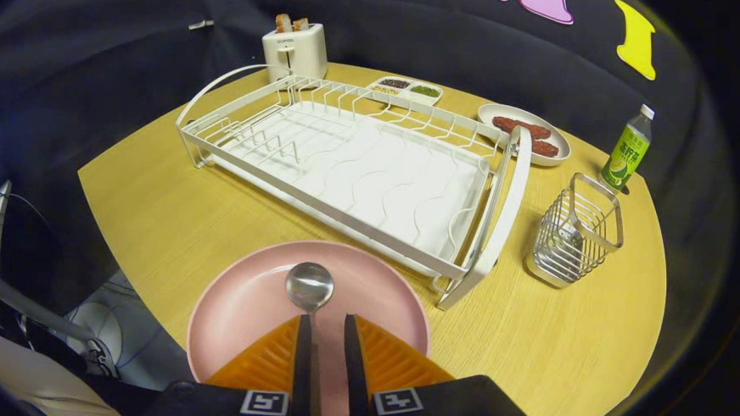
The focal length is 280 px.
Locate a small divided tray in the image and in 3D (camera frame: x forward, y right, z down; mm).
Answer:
(407, 89), at (566, 92, -301)

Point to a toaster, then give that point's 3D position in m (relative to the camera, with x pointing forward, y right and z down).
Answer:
[294,49], at (0.456, -0.137, -0.366)

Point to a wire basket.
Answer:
[577, 231]

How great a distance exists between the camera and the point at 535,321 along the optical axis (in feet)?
0.724

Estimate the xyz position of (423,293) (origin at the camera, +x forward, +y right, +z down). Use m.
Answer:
(0.247, 0.053, 0.091)

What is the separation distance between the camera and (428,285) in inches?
9.95

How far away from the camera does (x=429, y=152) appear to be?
1.304 ft

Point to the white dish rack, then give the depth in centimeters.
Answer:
(356, 172), 36.1 centimeters

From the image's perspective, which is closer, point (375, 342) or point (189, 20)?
point (375, 342)

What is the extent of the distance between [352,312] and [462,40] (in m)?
0.746

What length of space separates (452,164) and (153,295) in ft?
1.405

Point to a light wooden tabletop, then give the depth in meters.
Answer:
[187,223], 0.296 meters

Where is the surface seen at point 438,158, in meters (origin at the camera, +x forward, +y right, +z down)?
(0.391, 0.101, -0.082)

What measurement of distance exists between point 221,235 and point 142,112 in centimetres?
83.8

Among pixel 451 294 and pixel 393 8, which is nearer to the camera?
pixel 451 294

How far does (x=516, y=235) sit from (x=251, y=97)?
43.1cm

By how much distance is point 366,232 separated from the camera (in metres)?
0.236

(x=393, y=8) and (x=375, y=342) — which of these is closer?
(x=375, y=342)

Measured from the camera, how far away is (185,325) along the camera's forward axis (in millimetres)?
205

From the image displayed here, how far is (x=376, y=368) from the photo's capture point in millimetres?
94

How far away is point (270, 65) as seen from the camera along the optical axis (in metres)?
0.482

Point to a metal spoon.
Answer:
(310, 287)

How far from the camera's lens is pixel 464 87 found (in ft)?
2.220
